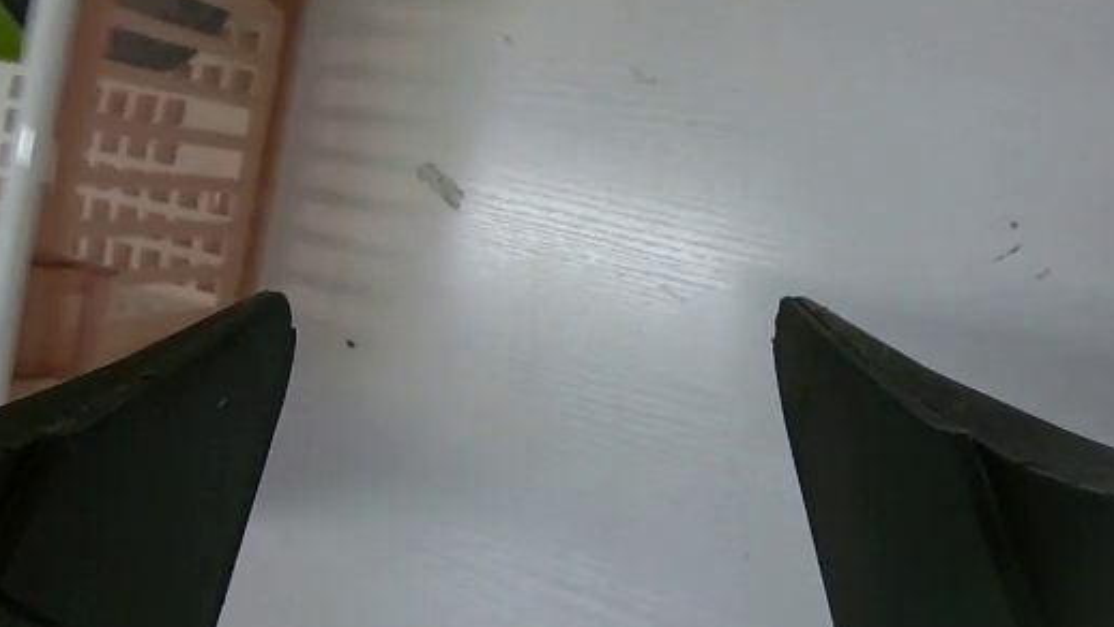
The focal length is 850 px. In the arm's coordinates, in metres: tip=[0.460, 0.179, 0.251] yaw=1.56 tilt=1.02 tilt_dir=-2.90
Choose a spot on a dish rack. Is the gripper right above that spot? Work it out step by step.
Dish rack: pixel (63, 202)
Going straight down, the gripper lands at: (762, 298)
Error right in the picture: about -0.235 m
Error up in the picture: about 0.036 m
Picture right, in the arm's axes = (cos(yaw), sin(yaw)) = (cos(1.56), sin(1.56)) = (0.011, 1.000)
Picture up, in the arm's axes = (-sin(yaw), cos(yaw)) = (-1.000, 0.011)
Move = error right * picture right + error up * picture up = -0.235 * (0.011, 1.000) + 0.036 * (-1.000, 0.011) = (-0.039, -0.235) m
Goal = tip + move = (0.460, 0.179) + (-0.039, -0.235) = (0.421, -0.056) m
Length of the move = sqrt((-0.039)^2 + (-0.235)^2) = 0.238 m
Lined up (within 0.02 m)? 0.238 >= 0.02, so no
